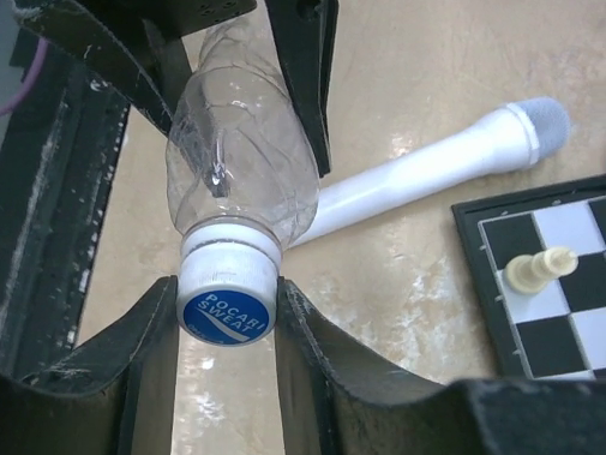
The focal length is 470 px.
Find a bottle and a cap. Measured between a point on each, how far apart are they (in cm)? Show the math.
Bottle: pixel (243, 178), depth ~ 15.2 cm
Cap: pixel (229, 261), depth ~ 13.1 cm
Offset in the image plane ~ 2.6 cm
Depth offset = 15.2 - 13.1 = 2.1 cm
Straight-line distance = sqrt(offset in the image plane**2 + depth offset**2) = sqrt(2.6**2 + 2.1**2) = 3.3 cm
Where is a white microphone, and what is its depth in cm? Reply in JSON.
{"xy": [523, 132], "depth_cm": 31.0}
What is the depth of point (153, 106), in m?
0.183
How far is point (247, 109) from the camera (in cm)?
16.5
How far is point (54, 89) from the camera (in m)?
0.427
